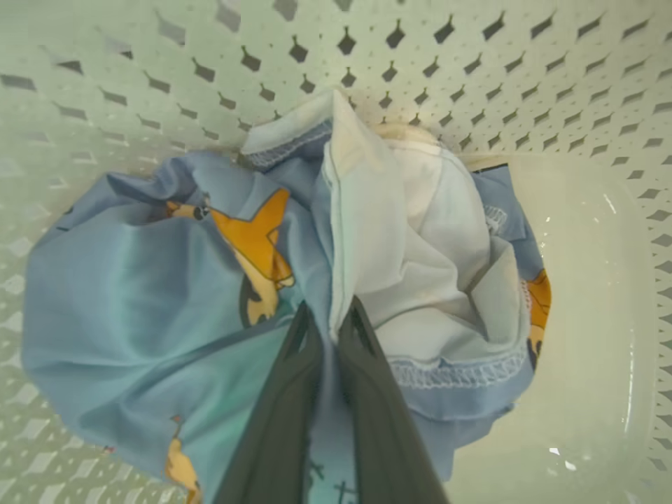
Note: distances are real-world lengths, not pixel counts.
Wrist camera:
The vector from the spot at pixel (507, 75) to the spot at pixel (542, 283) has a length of 8 centimeters.
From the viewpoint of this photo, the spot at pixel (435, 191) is 12 centimeters away.
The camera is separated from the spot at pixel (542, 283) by 13 centimeters.
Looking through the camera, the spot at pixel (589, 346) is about 16 centimeters away.
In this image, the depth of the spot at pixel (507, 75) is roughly 10 centimeters.
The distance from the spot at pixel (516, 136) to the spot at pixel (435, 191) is 5 centimeters.
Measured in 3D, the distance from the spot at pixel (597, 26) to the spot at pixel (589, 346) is 15 centimeters.
